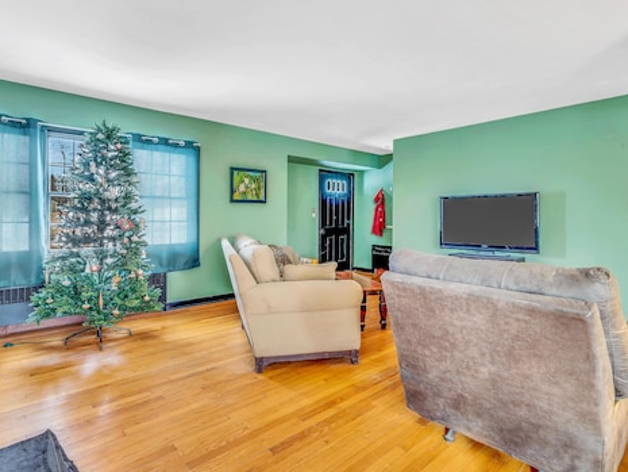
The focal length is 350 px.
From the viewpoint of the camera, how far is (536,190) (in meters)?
4.56

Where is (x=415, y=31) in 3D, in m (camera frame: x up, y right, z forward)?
(1.45, 0.71, 2.50)

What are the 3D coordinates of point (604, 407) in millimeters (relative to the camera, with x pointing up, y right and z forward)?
(-643, 1087, 1412)

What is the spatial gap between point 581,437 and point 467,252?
12.3ft

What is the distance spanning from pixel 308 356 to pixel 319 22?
2457 mm

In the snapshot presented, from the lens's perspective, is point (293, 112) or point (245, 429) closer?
point (245, 429)

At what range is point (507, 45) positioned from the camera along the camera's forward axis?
274 cm

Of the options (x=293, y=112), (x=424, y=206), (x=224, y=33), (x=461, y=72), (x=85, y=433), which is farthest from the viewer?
(x=424, y=206)

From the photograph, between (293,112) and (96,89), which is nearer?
(96,89)

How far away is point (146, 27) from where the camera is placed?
2363 mm

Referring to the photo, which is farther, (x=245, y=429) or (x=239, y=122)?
(x=239, y=122)

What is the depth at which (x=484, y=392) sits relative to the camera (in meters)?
1.70

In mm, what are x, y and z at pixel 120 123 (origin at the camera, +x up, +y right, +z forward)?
(1318, -2272, 3966)

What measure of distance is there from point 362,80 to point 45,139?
326cm

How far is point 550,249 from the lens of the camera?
14.6 ft

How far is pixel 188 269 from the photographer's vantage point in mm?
4566

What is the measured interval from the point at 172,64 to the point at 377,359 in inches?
121

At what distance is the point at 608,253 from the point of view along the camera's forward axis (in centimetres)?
405

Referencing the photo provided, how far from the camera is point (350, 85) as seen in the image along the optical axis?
3564 mm

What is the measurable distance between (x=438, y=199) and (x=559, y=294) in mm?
4267

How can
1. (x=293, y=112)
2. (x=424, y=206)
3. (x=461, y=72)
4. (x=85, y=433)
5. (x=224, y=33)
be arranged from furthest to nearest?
(x=424, y=206) > (x=293, y=112) > (x=461, y=72) > (x=224, y=33) > (x=85, y=433)

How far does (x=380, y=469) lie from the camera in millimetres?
1727

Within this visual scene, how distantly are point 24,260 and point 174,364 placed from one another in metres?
1.96
